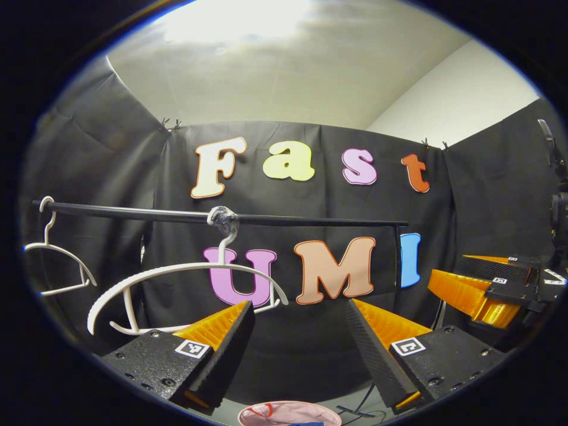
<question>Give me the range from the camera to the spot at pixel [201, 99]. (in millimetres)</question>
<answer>Around 1531 mm.</answer>
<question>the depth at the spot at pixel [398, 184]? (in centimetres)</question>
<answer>Around 67.3 cm.</answer>
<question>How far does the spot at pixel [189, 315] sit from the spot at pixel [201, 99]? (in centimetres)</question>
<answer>Around 211.1 cm.</answer>
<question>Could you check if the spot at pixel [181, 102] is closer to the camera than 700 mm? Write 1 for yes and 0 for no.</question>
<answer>0</answer>
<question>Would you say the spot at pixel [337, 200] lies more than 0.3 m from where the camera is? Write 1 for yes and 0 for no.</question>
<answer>1</answer>
